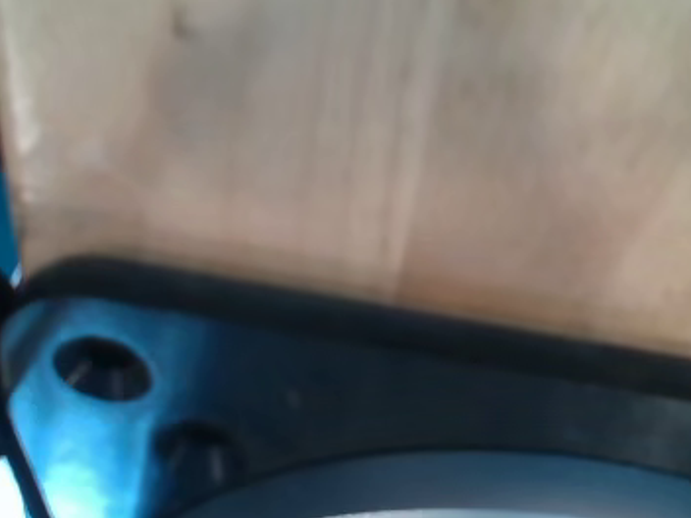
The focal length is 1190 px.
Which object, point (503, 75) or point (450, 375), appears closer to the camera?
point (503, 75)

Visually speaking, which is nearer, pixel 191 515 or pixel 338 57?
pixel 338 57

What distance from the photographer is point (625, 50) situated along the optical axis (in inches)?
4.32

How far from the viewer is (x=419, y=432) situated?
14.2 centimetres

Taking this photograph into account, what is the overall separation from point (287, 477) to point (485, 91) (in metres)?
0.053

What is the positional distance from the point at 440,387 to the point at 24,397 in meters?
0.053

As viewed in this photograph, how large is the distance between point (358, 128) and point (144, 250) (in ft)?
0.101

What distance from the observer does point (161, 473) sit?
0.156m

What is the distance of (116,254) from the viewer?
0.445 ft

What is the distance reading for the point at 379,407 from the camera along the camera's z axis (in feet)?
0.461

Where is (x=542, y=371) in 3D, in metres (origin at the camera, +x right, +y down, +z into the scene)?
(0.022, 0.013, 0.134)

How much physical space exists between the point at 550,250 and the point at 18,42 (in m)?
0.058

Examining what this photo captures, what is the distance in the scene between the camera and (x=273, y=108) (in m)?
0.119

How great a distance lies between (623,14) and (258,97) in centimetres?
3.5

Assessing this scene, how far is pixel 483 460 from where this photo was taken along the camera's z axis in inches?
5.28

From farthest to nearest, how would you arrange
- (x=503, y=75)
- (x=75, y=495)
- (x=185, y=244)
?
(x=75, y=495)
(x=185, y=244)
(x=503, y=75)

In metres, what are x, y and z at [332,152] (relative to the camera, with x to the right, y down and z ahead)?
(-0.001, -0.011, 0.122)

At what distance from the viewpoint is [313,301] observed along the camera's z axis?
13.7 centimetres

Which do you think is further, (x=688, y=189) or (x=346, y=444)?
(x=346, y=444)

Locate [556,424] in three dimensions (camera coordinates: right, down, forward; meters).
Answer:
(0.024, 0.019, 0.138)

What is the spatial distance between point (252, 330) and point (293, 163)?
2.2cm

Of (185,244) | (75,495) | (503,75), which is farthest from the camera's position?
(75,495)

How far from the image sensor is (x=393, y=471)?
13.5 centimetres
